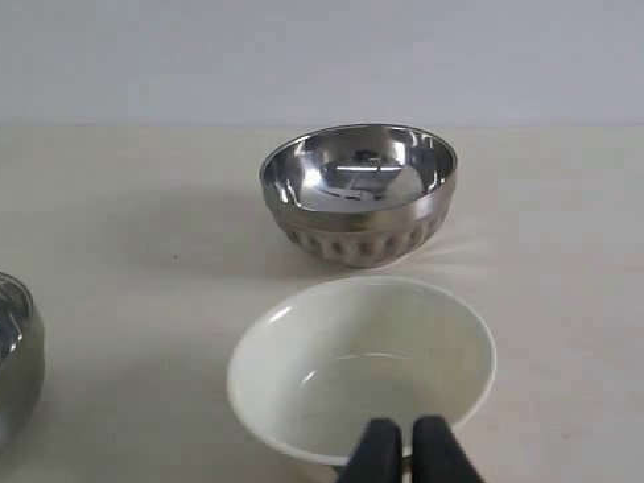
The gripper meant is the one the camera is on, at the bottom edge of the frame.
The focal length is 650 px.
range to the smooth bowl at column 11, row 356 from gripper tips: 10.7 in
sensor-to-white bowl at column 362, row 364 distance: 14.9 in
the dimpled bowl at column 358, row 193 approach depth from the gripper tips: 15.3 in
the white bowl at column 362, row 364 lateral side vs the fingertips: Left
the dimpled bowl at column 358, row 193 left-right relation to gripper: Left
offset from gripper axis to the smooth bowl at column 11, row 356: 7.4 in left, 2.7 in down
